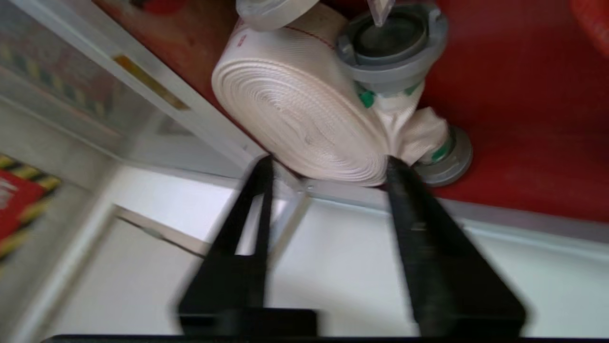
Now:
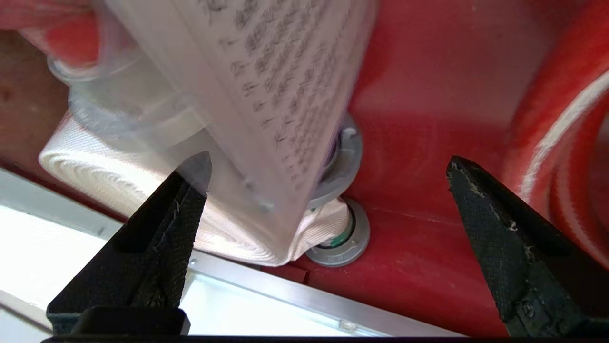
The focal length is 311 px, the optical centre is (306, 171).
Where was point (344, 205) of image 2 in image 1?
[442, 121]
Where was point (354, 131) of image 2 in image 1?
[439, 12]
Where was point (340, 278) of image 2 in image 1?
[444, 196]
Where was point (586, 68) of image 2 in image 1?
out of view
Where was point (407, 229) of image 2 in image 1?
[515, 146]
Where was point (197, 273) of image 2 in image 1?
[314, 197]
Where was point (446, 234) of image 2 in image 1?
[562, 145]
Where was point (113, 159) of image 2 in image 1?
[259, 59]
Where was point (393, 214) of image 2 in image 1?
[498, 135]
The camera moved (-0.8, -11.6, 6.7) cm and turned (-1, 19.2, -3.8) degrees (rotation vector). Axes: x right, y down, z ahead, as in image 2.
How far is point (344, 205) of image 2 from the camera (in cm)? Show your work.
Same point in image 1: (442, 121)
Lens distortion: small
Without the rotation = (442, 121) rotated by (1, -19.2, 3.8) degrees = (333, 125)
Parallax in y = 125 - 205 = -80 px
Pixels from centre = 125 - 171 = -46 px
Depth = (focal length × move down - pixels from centre × move ahead) / parallax = (311 × (-11.6) - (-46) × 6.7) / (-80) = (-3607.6 - (-308.2)) / (-80) = -3299.4 / (-80) = 41.2 cm
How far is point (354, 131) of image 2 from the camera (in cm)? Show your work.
Same point in image 1: (439, 12)
Lens distortion: small
Without the rotation = (439, 12) rotated by (1, -19.2, 3.8) degrees = (338, 24)
Parallax in y = 24 - 131 = -107 px
Pixels from centre = 24 - 171 = -147 px
Depth = (focal length × move down - pixels from centre × move ahead) / parallax = (311 × (-11.6) - (-147) × 6.7) / (-107) = (-3607.6 - (-984.9)) / (-107) = -2622.7 / (-107) = 24.5 cm
